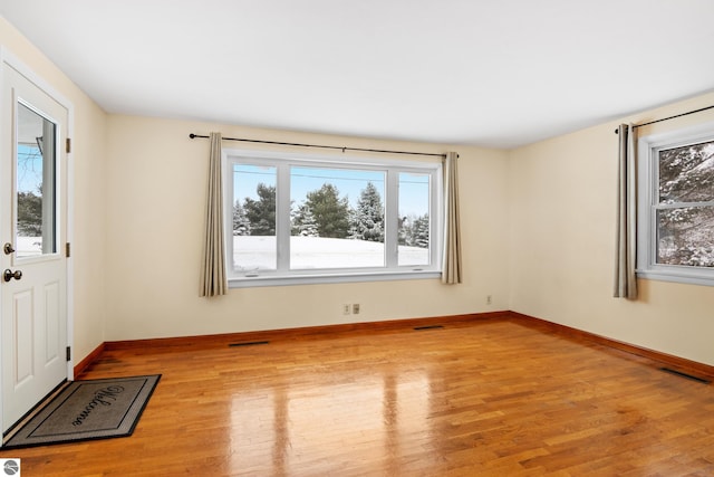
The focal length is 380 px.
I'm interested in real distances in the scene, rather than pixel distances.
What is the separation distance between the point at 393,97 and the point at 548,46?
4.42ft

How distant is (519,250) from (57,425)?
540 centimetres

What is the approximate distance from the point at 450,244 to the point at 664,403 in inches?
110

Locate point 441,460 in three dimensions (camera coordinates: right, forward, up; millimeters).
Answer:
(462, 2078, -1217)

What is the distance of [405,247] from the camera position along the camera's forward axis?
5285 millimetres

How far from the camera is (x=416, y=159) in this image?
5203 millimetres

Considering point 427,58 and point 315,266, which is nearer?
point 427,58

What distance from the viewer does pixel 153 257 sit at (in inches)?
163

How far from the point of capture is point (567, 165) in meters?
4.75

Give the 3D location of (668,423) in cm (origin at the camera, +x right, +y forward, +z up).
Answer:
(205, 249, -122)

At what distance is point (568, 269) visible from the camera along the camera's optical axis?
187 inches

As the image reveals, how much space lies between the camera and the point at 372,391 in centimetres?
299

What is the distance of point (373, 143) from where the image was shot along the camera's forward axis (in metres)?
4.98

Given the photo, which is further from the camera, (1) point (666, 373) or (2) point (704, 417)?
(1) point (666, 373)

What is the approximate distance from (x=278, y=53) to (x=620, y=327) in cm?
436

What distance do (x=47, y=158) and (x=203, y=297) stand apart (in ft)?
6.62

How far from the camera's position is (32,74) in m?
2.52

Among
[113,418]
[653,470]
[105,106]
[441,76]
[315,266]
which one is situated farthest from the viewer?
[315,266]

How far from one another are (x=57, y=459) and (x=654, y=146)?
5428 millimetres

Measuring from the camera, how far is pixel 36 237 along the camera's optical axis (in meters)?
2.68

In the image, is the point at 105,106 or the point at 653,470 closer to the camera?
the point at 653,470

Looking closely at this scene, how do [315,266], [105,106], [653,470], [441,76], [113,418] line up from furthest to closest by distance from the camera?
[315,266]
[105,106]
[441,76]
[113,418]
[653,470]

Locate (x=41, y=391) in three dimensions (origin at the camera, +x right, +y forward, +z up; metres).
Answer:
(-2.27, 2.73, -1.10)
